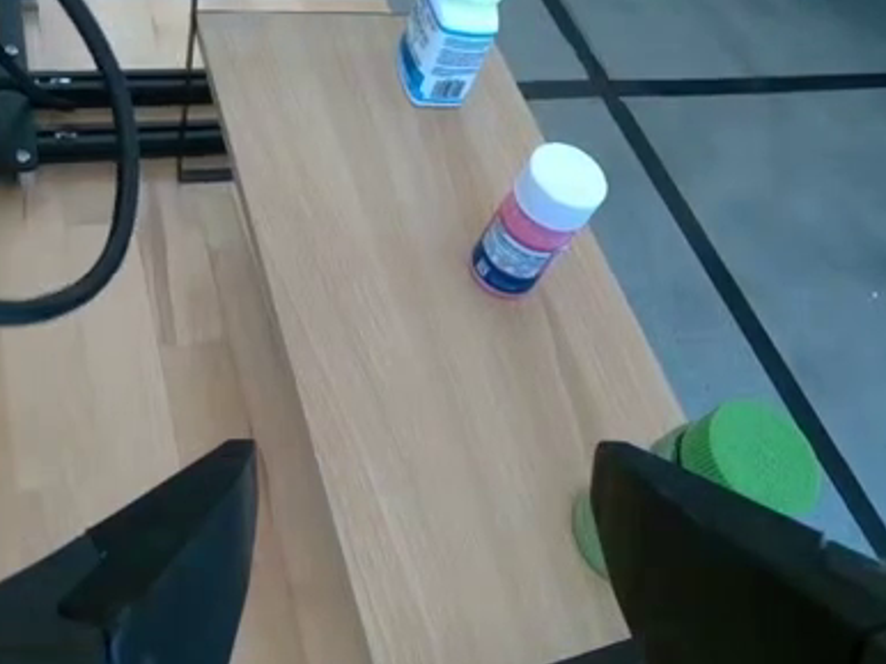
Question: Hey, quick one: is the blue label at pixel (448, 24) or the green bottle at pixel (742, 472) closer to the gripper's fingertips?
Answer: the green bottle

Question: With the green bottle at pixel (742, 472) as reference, answer right or left: where is the pink bottle at pixel (540, 219) in the image?
Answer: left

Question: On the screen, to get to the green bottle at pixel (742, 472), which vertical direction does the pink bottle at pixel (540, 219) need to take?
Answer: down

